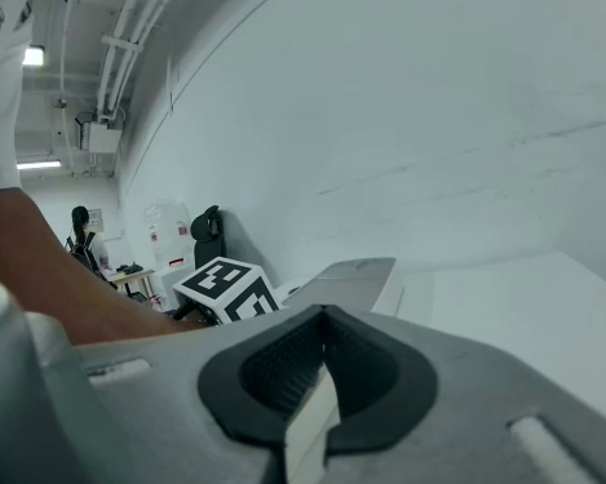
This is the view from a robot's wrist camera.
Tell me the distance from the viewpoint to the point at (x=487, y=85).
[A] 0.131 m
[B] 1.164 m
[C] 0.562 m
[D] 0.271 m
[D]
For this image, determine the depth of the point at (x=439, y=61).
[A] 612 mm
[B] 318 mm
[B]
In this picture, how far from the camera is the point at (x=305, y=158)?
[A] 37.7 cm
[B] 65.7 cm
[B]
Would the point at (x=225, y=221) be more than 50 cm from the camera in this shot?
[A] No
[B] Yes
[B]
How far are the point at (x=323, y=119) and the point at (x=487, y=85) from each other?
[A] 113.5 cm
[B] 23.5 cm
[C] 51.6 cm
[C]
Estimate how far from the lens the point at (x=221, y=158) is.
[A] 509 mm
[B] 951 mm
[B]
